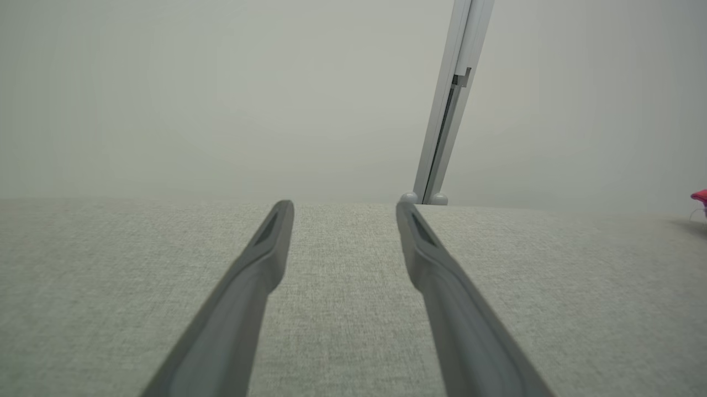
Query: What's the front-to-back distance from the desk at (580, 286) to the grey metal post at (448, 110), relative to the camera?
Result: Approximately 37.5 centimetres.
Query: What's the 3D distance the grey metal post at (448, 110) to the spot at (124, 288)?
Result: Looks like 57.3 centimetres.
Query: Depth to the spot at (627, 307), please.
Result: The depth is 17.1 centimetres.
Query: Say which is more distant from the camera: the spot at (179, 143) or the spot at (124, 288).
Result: The spot at (179, 143) is farther.
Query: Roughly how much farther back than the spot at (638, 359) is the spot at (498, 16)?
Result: I'd say 33.7 centimetres.
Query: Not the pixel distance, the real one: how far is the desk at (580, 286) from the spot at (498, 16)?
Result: I'd say 48.4 centimetres.
